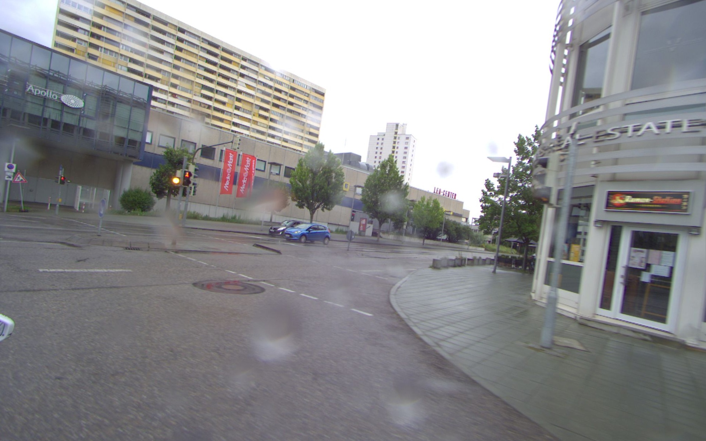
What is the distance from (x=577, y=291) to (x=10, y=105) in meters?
38.2

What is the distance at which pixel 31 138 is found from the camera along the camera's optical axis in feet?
97.8

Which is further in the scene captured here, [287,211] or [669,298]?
[287,211]

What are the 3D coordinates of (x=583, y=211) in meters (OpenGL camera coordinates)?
(8.42, 0.68, -13.36)

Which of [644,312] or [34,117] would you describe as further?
[34,117]

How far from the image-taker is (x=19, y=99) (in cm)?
2801

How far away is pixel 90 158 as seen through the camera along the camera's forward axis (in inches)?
1488

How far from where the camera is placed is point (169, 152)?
123 feet

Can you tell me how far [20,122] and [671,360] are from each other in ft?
131

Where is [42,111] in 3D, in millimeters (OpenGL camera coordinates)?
(-25018, 9154, -29118)

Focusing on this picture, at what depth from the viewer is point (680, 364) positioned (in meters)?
7.19

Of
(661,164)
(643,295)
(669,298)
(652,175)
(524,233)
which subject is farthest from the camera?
(524,233)

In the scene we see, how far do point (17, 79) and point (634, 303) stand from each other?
39962 mm

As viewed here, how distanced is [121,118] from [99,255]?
3019 centimetres

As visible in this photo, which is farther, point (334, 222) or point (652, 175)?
point (334, 222)

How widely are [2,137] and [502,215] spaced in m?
39.5

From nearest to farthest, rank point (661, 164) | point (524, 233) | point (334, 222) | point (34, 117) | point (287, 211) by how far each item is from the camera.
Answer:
point (661, 164), point (524, 233), point (34, 117), point (287, 211), point (334, 222)

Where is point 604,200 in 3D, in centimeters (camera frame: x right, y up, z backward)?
(585, 68, -849)

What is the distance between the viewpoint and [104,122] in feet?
121

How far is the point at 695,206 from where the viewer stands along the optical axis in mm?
7195

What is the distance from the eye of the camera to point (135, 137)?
3412cm

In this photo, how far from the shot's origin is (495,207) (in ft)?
80.8

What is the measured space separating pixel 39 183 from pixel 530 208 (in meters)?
44.2
